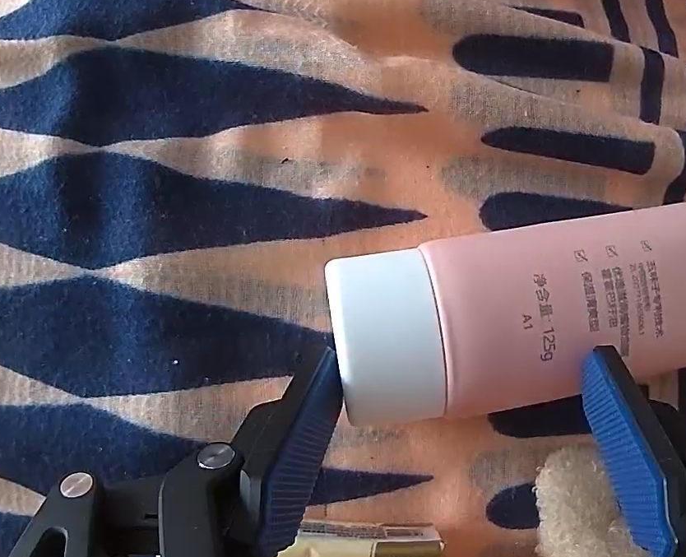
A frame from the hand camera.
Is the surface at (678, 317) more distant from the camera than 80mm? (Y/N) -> Y
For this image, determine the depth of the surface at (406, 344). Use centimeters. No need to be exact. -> 11cm
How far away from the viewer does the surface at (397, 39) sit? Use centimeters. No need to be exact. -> 15cm
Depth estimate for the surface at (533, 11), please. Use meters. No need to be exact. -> 0.15m
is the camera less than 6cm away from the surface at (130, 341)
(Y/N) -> N
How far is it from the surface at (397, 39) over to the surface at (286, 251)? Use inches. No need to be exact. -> 3in
